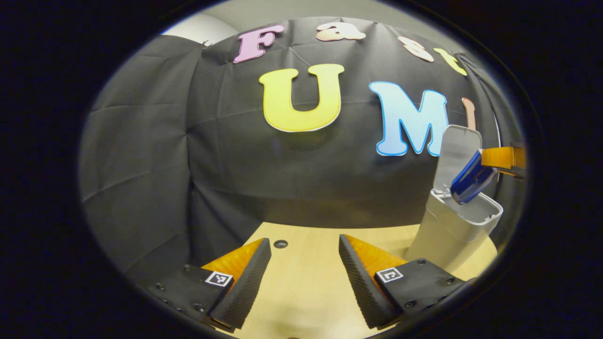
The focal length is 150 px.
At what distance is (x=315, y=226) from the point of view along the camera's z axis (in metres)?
0.665

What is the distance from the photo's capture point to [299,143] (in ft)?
1.952

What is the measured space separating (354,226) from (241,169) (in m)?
0.610

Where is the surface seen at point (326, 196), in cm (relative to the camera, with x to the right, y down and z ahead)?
(10.4, 10.7, 61.9)

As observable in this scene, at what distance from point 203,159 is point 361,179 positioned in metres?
0.816

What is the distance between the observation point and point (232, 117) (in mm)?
635

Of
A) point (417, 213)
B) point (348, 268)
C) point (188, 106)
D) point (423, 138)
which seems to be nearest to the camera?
point (348, 268)

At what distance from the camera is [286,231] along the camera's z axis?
65.6 centimetres

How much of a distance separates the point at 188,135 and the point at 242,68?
0.554 m

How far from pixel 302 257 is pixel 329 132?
55.7 centimetres

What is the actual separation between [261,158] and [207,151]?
34.7cm

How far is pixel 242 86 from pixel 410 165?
88.1 cm

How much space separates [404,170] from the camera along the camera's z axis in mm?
527

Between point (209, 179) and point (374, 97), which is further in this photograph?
point (209, 179)

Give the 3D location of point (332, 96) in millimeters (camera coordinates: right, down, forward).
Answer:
(124, -352, 522)

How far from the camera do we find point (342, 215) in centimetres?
62.5

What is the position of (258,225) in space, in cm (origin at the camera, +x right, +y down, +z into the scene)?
(-22.8, 31.1, 73.4)

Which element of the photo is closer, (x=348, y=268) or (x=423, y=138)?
(x=348, y=268)

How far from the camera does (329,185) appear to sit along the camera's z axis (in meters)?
0.606

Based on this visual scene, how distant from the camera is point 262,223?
722mm

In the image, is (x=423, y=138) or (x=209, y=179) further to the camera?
(x=209, y=179)

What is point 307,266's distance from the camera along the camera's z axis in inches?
17.11

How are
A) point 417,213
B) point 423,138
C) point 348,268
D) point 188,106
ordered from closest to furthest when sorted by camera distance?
point 348,268 → point 423,138 → point 417,213 → point 188,106
